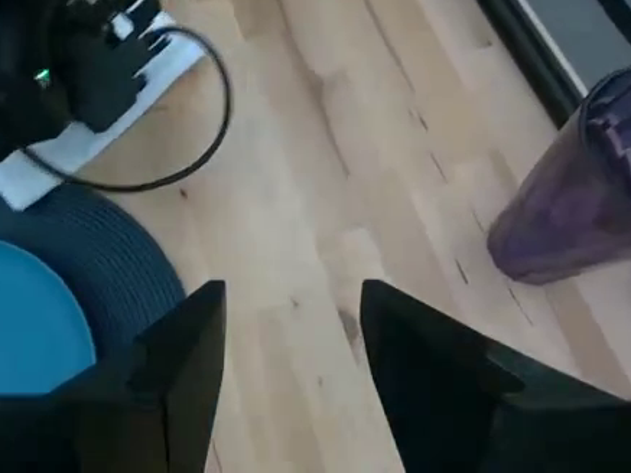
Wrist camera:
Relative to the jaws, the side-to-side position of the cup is 0.16 meters to the right.
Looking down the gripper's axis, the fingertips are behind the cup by 0.13 meters.
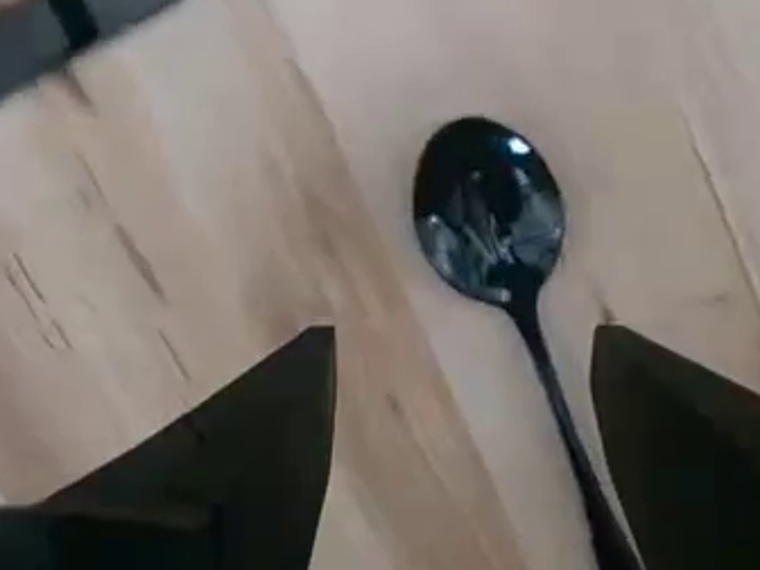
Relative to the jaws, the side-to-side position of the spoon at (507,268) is 0.02 meters to the right.
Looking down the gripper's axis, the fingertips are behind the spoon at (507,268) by 0.08 meters.
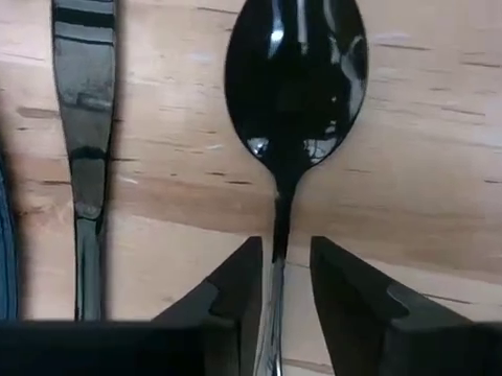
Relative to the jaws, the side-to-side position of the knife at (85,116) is 0.07 meters to the left.
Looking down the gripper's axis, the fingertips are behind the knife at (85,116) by 0.02 meters.
